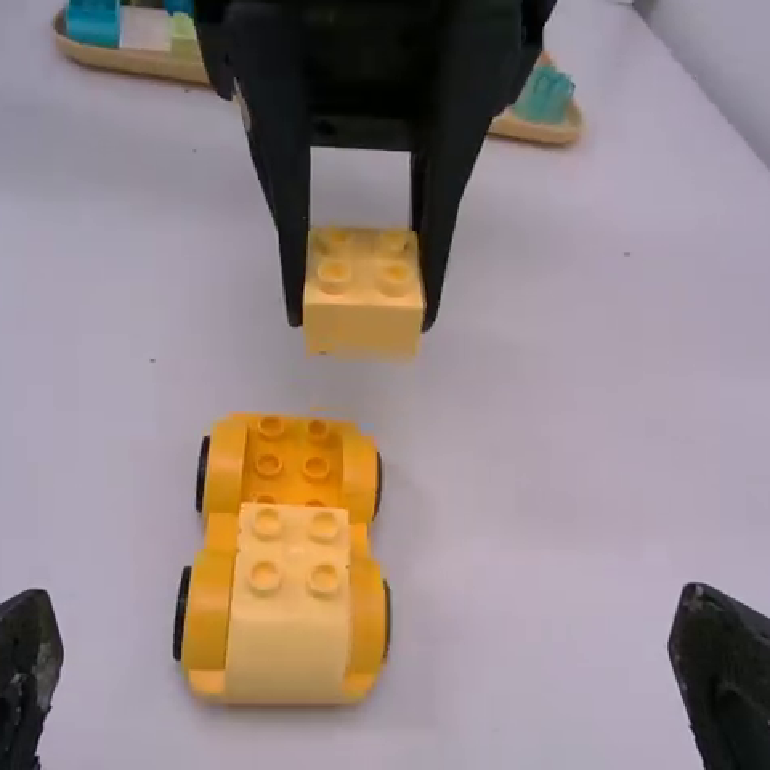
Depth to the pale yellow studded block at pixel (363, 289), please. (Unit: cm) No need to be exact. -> The pale yellow studded block at pixel (363, 289) sits about 17 cm away.
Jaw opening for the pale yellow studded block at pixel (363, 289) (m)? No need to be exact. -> It measures about 0.03 m.
